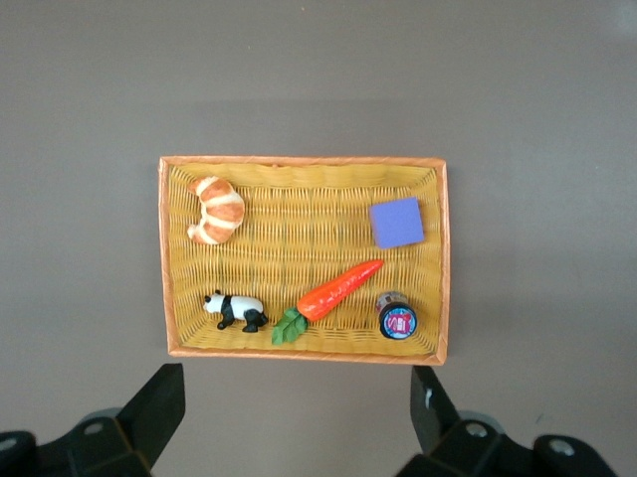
Where along the depth axis is the orange-yellow tray @ <298, 160>, counting from the camera (mm)? The orange-yellow tray @ <298, 160> sits 523 mm from the camera.
What's the 3D distance the orange-yellow tray @ <298, 160> to the spot at <230, 93> (mm)? Taking depth into account, the orange-yellow tray @ <298, 160> and the spot at <230, 93> are 169 mm apart.
How far away from the viewer does the spot at <344, 374> sit (mm)? The estimated depth of the spot at <344, 374> from the camera is 606 mm.
I need the actual distance from the spot at <311, 402> to the spot at <490, 353>, not the on-screen one. (in mm) From the spot at <311, 402> to the spot at <490, 353> it is 291 mm.
Find the real distance, not the image one, between the spot at <367, 439> and the spot at <535, 238>. (in mm) A straight line from the spot at <367, 439> to the spot at <535, 238> would be 409 mm long.
distance from the spot at <344, 374> to the spot at <573, 385> (mm)? From the spot at <344, 374> to the spot at <573, 385> it is 353 mm.
